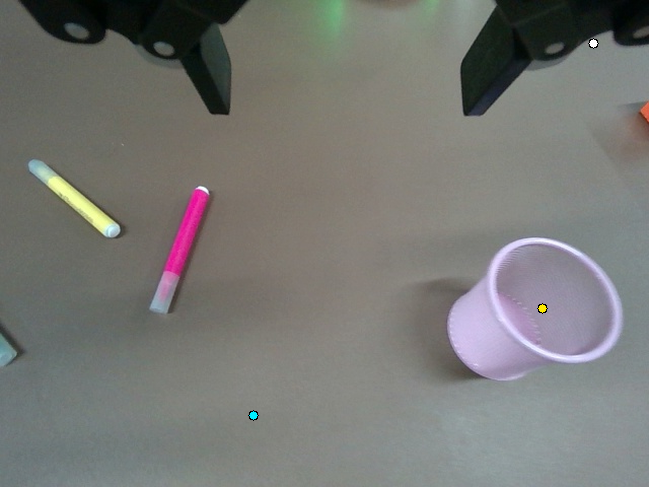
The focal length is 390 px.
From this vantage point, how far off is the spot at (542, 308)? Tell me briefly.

Maybe 33.8 cm.

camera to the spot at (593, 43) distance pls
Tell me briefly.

Roughly 56.6 cm from the viewpoint.

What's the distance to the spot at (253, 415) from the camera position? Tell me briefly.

The spot at (253, 415) sits about 31.3 cm away.

